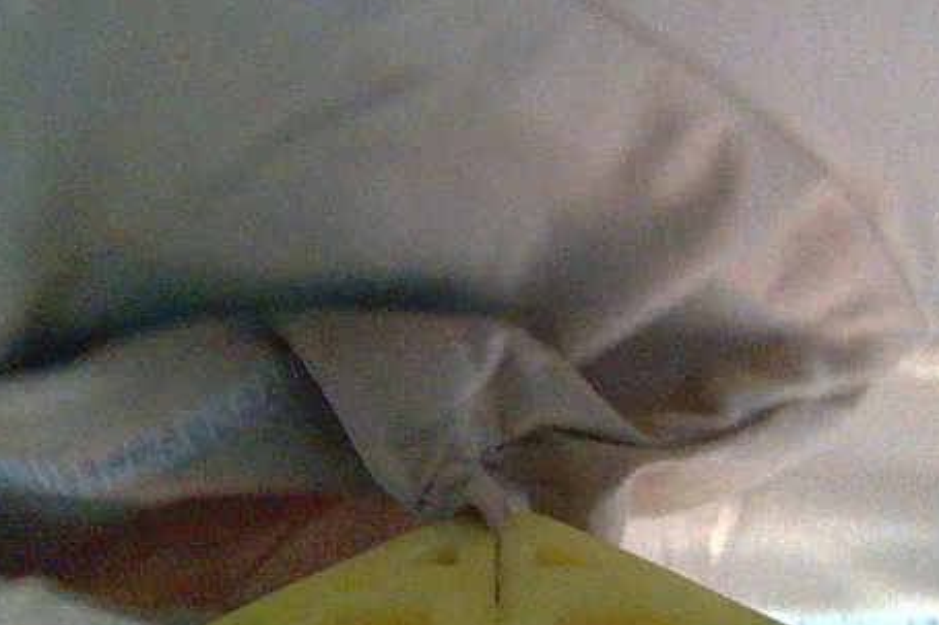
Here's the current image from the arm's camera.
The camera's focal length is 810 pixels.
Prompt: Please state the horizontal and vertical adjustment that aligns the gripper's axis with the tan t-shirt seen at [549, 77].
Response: 0.2in right, then 1.9in up

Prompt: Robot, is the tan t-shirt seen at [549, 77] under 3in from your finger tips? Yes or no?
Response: Yes

